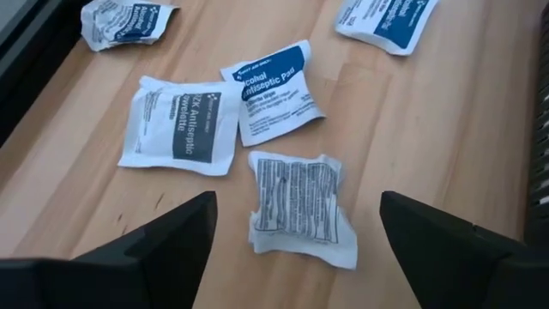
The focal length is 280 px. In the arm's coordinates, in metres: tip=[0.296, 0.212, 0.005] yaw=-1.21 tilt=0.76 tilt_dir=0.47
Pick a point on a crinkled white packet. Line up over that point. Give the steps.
Crinkled white packet: at (296, 206)
Spot straight below the gripper: (303, 211)
Error right in the image ≈ -0.002 m
Error up in the image ≈ 0.002 m
Image right, in the arm's axes = (cos(yaw), sin(yaw)) = (cos(-1.21), sin(-1.21)) = (0.353, -0.936)
Image up, in the arm's axes = (-sin(yaw), cos(yaw)) = (0.936, 0.353)
Move = error right · image right + error up · image up = -0.002 · (0.353, -0.936) + 0.002 · (0.936, 0.353) = (0.001, 0.003) m
New position = tip + move = (0.296, 0.212) + (0.001, 0.003) = (0.297, 0.215) m
Length of the move = √(0.001² + 0.003²) = 0.003 m
Already lined up (within 0.02 m)? 0.003 < 0.02, so yes
